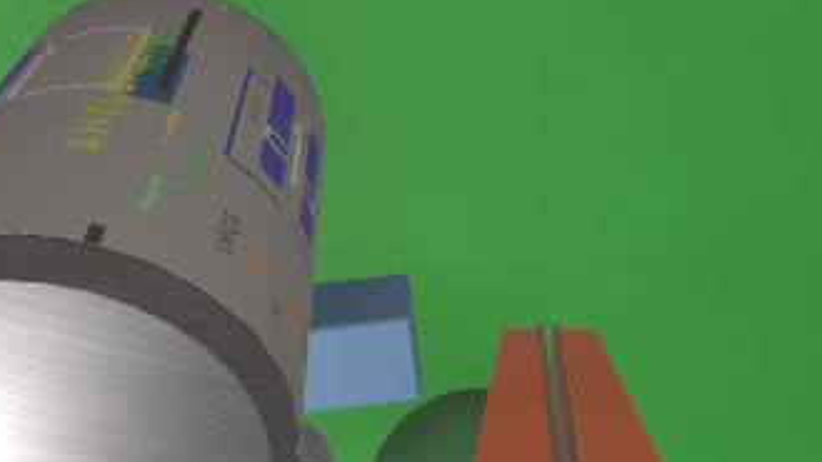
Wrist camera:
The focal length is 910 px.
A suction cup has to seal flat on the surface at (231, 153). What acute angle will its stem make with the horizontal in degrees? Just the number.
0
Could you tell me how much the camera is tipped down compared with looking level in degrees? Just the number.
57
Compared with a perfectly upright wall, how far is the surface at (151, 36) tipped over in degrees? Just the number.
0
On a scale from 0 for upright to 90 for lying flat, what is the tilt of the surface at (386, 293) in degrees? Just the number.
0
